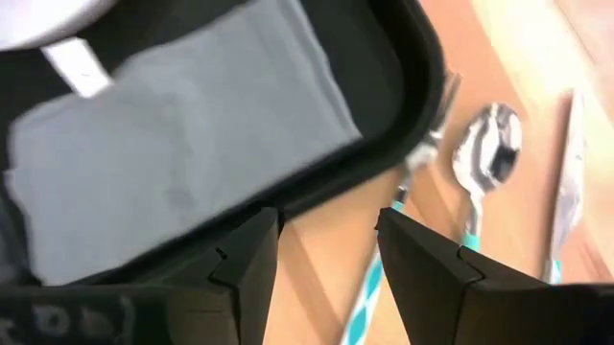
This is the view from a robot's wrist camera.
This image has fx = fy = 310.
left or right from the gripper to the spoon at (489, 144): right
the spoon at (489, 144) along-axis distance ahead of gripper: 9.7 centimetres
